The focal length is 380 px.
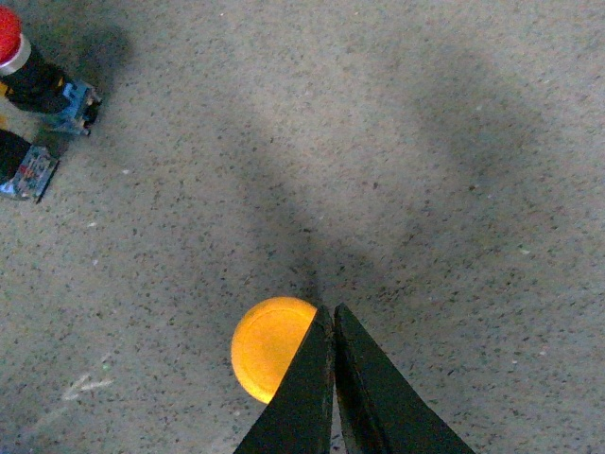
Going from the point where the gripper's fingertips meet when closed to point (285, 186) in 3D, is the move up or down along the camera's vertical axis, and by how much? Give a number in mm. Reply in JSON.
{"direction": "up", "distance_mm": 50}

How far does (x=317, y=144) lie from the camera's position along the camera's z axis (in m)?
0.237

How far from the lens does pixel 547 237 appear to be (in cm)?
20.0

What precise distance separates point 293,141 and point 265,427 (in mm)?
200

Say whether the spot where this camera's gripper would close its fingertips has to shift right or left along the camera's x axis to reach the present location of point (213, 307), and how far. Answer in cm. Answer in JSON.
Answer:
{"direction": "left", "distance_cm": 5.9}

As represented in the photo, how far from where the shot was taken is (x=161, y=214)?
0.772 ft

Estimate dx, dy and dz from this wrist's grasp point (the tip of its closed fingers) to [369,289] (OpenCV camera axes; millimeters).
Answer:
(27, 8, 99)

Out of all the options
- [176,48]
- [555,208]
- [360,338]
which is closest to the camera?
[360,338]

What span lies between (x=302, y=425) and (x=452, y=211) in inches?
6.87

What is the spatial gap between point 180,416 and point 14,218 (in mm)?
168

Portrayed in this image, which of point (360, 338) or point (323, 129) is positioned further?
point (323, 129)

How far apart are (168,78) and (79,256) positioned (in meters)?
0.138

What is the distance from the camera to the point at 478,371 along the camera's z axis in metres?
0.183

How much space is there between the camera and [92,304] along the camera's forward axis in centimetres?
22.2

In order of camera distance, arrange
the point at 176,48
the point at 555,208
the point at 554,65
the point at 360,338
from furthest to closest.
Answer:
the point at 176,48, the point at 554,65, the point at 555,208, the point at 360,338

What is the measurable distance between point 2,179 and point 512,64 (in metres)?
0.321

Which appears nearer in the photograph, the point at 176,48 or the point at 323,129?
the point at 323,129

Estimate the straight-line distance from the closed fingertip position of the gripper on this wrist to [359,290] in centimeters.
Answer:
10.3

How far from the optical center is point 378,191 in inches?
8.53

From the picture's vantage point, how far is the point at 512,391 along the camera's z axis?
179 millimetres

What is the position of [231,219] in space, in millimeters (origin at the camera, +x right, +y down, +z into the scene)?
(-44, -7, 230)

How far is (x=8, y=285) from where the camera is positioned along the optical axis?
0.754 feet

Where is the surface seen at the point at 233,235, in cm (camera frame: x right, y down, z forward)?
(-4.2, 0.2, 22.7)

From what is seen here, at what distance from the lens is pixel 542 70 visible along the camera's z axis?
0.231 m

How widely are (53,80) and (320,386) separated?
0.849 feet

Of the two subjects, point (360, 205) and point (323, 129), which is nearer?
point (360, 205)

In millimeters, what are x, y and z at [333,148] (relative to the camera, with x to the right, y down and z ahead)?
(19, -52, 233)
